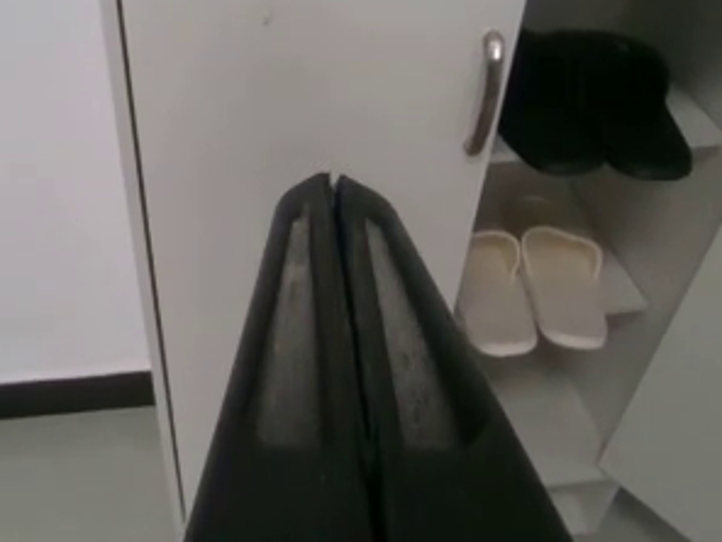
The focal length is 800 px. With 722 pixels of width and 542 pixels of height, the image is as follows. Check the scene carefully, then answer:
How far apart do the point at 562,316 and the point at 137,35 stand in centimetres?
56.2

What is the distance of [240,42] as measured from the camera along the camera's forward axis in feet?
1.577

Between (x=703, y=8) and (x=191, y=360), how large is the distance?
57.2 centimetres

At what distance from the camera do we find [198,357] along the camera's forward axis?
0.668 meters

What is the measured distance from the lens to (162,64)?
47.6 cm

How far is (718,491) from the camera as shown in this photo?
89.9cm

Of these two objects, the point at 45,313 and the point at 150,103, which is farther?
the point at 45,313

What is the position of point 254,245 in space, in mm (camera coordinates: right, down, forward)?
(-81, -20, 597)

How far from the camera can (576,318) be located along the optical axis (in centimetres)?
86.4

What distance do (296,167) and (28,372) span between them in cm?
70.0

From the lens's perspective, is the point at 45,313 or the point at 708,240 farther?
the point at 45,313

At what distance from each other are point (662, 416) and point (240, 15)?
2.192 ft

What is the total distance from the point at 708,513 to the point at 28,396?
0.871 meters

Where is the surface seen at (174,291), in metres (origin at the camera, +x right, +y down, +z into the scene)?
(-0.145, 0.016, 0.607)

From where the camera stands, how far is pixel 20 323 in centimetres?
101.1

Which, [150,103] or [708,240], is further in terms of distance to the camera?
[708,240]

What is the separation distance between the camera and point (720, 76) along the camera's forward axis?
760 mm

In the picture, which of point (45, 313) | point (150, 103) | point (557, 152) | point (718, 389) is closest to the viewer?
point (150, 103)

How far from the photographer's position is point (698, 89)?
2.588ft

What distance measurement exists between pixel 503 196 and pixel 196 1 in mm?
599

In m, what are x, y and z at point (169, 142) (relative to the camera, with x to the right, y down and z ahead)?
(-0.127, -0.085, 0.514)

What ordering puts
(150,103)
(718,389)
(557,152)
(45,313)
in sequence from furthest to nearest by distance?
(45,313) > (718,389) > (557,152) > (150,103)

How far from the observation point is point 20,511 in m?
1.042
